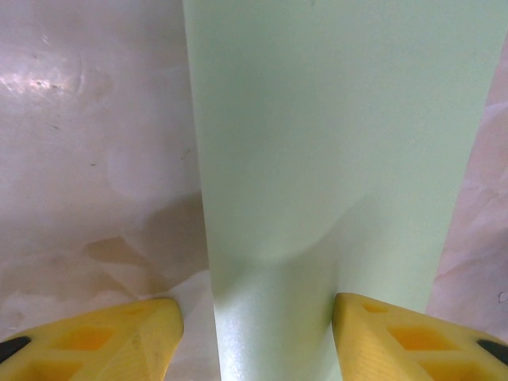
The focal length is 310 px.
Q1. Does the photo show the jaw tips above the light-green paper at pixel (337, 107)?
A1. no

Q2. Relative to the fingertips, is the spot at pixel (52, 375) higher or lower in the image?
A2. lower

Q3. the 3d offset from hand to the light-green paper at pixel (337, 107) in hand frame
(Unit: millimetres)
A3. right by 21 mm / up by 57 mm / forward by 8 mm

